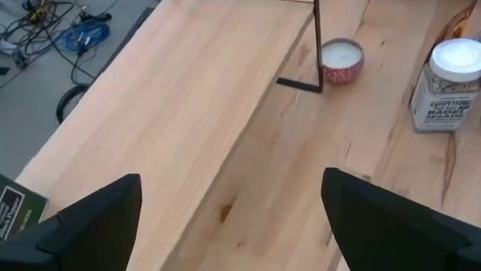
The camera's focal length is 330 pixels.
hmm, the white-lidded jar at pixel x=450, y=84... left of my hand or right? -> right
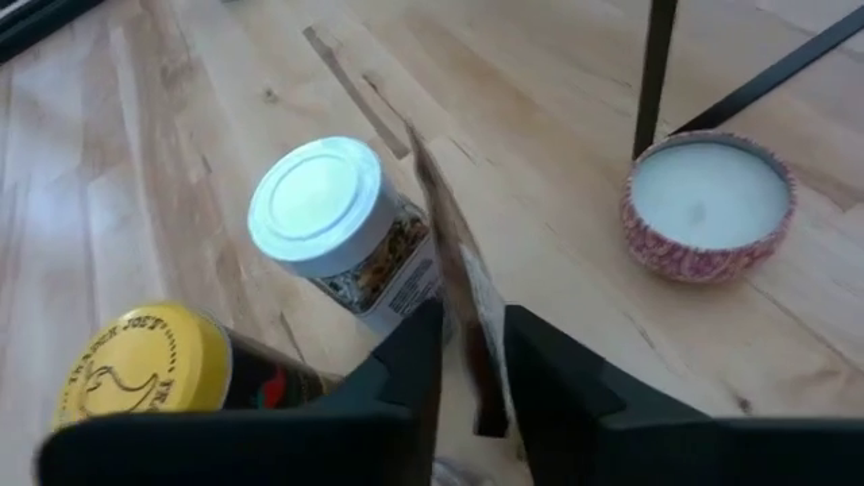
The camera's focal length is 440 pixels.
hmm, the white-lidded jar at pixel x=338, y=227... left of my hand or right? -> left
